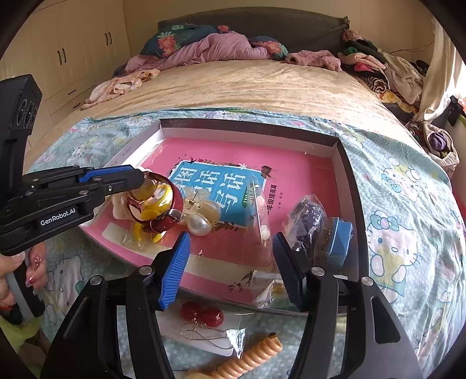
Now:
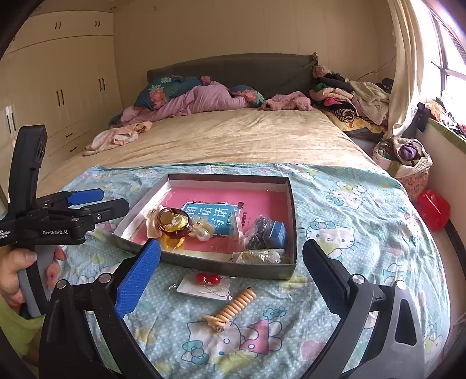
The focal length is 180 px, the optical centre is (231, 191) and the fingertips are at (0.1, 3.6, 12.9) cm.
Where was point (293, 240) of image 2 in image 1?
[358, 254]
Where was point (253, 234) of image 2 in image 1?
[296, 239]
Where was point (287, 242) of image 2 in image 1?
[347, 255]
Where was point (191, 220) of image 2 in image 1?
[181, 197]
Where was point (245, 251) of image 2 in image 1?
[277, 277]
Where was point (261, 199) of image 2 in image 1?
[297, 164]
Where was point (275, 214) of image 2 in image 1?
[319, 193]
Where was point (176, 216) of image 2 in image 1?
[159, 185]
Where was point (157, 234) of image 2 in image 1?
[127, 216]
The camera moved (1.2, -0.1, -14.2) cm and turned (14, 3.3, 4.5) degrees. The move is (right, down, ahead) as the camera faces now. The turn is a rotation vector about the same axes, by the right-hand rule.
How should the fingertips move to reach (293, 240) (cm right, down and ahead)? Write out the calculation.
Same point in image 1: (358, 254)
Lens distortion: too large to triangulate
Estimated depth ≈ 24.7 cm
Right of the camera ≈ 9.2 cm
Down from the camera ≈ 7.3 cm
From the fingertips = (right, down, depth) − fingertips = (9.2, 7.3, 24.7) − (0.1, 3.6, 12.9) = (9.1, 3.7, 11.8) cm
Is that point where the fingertips would close? no
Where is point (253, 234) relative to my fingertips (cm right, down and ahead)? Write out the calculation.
Same point in image 1: (296, 239)
Lens distortion: small
With the camera's turn undone = (296, 239) rotated by (-14, -3.3, -4.5) degrees = (296, 283)
Parallax in y = 283 − 234 = 49 px
Pixels from centre = 283 − 191 = 92 px
Depth = (focal length × move down − pixels from centre × move ahead) ÷ parallax = (180 × (-0.1) − 92 × (-14.2)) ÷ 49 = (-18 − (-1306.4)) ÷ 49 = 1288.4 ÷ 49 = 26.3 cm
Right of the camera ≈ 3.4 cm
Down from the camera ≈ 6.4 cm
From the fingertips = (right, down, depth) − fingertips = (3.4, 6.4, 26.3) − (0.1, 3.6, 12.9) = (3.3, 2.8, 13.4) cm
Is that point where the fingertips would close? no
